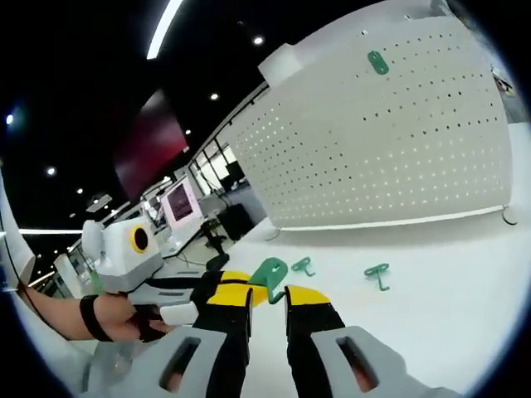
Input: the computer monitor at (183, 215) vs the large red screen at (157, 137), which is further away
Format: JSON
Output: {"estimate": "computer monitor"}
